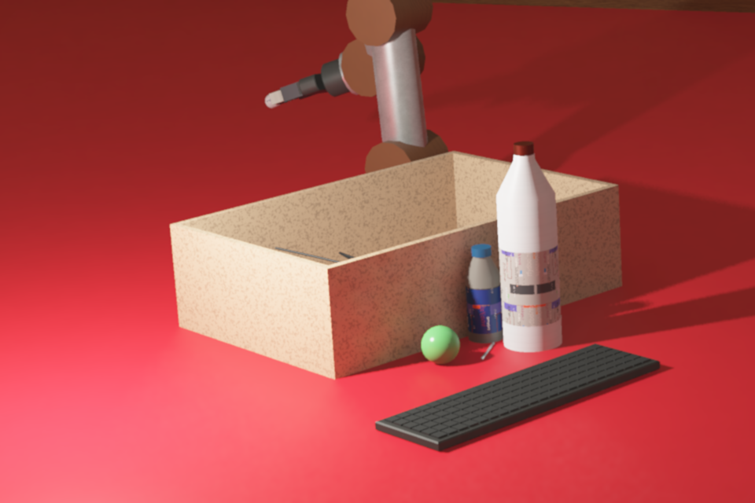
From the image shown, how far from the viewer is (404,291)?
3405 millimetres

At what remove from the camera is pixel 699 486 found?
9.372ft

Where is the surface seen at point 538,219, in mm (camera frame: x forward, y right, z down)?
(3357, 237, -47)

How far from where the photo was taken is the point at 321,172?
4593 mm

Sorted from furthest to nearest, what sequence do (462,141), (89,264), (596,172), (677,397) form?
(462,141)
(596,172)
(89,264)
(677,397)

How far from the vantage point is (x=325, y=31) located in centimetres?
614.7

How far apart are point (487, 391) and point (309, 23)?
126.03 inches

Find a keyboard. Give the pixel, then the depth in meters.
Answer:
(516, 397), 3.171 meters

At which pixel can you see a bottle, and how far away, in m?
[484, 297], 3.445 m

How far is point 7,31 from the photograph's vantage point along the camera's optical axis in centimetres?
646.0

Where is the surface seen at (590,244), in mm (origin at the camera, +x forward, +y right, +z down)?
(3643, 341, -11)

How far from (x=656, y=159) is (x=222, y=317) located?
129.3 centimetres

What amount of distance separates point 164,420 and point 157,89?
7.876 ft

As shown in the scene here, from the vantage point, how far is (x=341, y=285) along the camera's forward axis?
130.86 inches

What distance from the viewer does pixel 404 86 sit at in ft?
13.194

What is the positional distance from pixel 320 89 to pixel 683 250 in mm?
739

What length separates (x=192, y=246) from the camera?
3.565m

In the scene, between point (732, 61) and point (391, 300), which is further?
point (732, 61)

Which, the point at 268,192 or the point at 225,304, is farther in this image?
the point at 268,192
